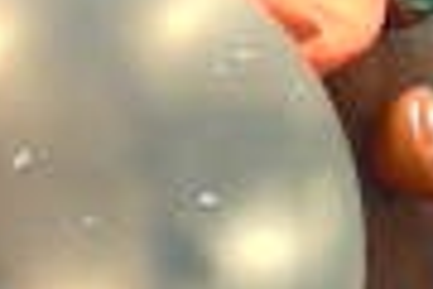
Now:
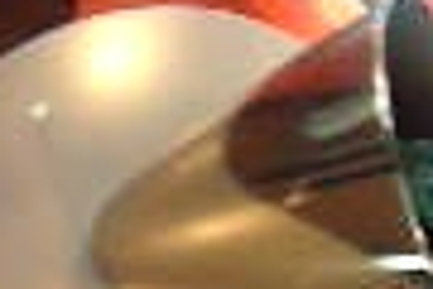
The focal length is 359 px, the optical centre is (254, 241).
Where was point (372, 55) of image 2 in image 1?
moved
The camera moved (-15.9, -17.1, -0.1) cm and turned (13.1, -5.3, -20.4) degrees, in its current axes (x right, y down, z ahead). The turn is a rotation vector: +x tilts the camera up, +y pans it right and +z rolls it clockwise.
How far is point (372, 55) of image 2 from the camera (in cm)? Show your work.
Same point in image 1: it moved, so can't triangulate
Depth ≈ 6.5 cm
